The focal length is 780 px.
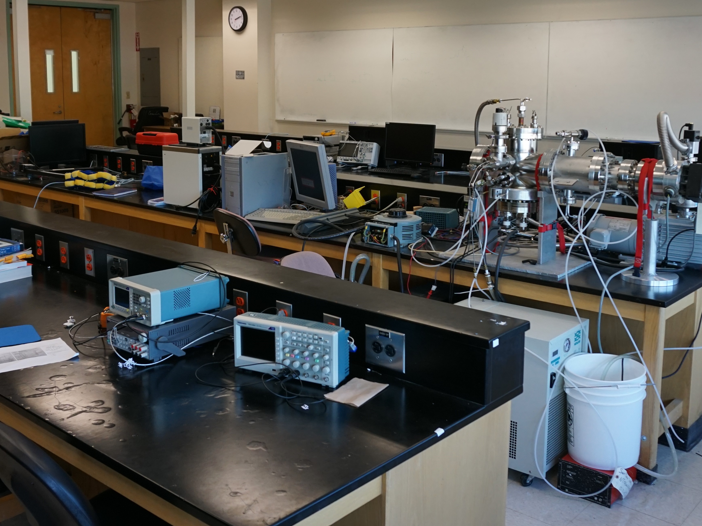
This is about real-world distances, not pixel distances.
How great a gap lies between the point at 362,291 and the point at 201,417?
62 cm

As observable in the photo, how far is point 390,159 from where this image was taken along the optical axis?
21.1 feet

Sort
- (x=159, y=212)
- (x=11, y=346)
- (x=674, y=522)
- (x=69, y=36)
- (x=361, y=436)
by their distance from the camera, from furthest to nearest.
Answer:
(x=69, y=36), (x=159, y=212), (x=674, y=522), (x=11, y=346), (x=361, y=436)

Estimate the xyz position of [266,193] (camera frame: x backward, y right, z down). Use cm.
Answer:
(-435, -47, -39)

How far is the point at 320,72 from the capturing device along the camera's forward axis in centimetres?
944

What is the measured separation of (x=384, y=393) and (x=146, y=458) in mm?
600

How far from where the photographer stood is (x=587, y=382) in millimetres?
2687

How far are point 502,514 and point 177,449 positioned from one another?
900 mm

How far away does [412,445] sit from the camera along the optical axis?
1644 mm

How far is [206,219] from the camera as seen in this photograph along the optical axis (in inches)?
176

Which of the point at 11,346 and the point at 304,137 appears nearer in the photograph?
the point at 11,346

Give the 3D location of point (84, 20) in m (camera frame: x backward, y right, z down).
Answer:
(-11.05, -3.82, -3.48)

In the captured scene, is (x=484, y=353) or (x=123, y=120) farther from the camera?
(x=123, y=120)

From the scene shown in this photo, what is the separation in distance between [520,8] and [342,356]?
662 centimetres

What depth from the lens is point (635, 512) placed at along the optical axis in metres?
2.74

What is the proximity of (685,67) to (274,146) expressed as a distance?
3793 millimetres

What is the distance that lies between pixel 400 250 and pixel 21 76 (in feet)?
17.3

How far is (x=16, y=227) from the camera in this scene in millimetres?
3288

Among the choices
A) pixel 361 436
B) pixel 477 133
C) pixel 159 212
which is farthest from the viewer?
pixel 159 212

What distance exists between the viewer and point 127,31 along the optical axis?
1150cm

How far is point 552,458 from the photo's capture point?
9.66 feet

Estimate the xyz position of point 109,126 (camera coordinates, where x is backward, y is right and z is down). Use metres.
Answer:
(-11.63, -3.63, -2.05)

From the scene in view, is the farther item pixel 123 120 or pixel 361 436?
pixel 123 120
